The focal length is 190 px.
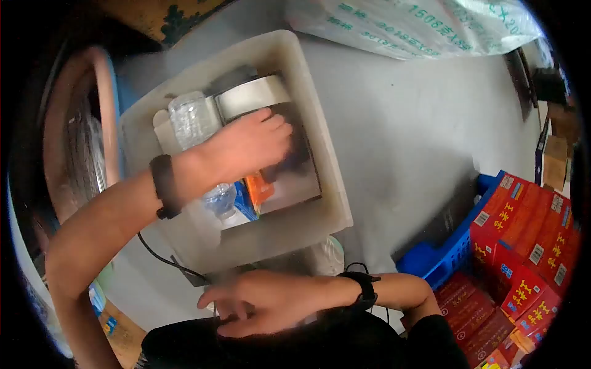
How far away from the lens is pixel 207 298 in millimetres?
181

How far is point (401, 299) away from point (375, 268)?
37.7 cm

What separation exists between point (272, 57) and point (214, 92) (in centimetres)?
10.6

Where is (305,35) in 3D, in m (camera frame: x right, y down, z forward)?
(0.021, -0.380, 0.368)

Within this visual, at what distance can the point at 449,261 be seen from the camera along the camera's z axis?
411 millimetres

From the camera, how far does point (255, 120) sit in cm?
22.5

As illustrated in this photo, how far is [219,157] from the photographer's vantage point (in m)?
0.193

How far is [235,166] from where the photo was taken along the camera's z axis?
21.3 centimetres

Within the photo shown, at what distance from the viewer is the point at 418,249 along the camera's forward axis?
20.43 inches

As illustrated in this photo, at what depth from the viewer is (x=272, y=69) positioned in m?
0.248

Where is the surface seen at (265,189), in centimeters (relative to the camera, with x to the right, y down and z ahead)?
(-6.2, 0.9, 36.2)

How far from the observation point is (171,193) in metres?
0.160

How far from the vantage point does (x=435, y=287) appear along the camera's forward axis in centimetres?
42.5

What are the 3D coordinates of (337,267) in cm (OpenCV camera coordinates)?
(10.4, 21.5, 45.5)

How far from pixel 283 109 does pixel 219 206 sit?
206mm
